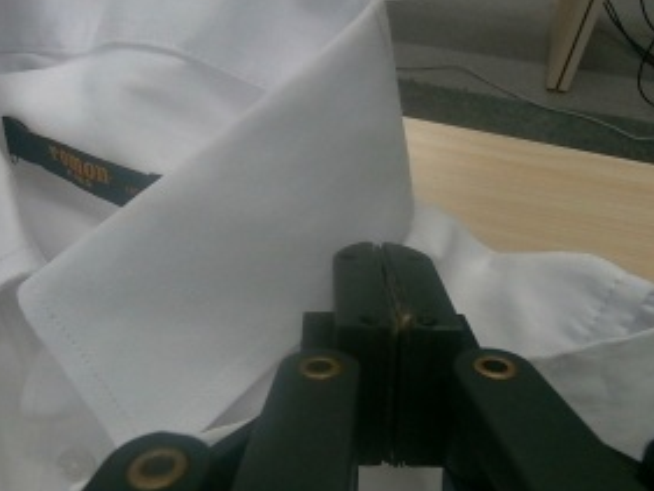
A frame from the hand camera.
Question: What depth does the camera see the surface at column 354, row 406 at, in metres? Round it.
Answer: 0.06 metres

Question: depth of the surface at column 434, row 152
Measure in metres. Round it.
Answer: 0.32 metres

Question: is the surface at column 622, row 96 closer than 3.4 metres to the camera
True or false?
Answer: true

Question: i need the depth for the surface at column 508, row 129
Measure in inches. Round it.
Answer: 56 inches

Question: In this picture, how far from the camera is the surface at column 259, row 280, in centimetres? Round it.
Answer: 10 centimetres

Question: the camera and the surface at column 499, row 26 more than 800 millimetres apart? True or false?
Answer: true

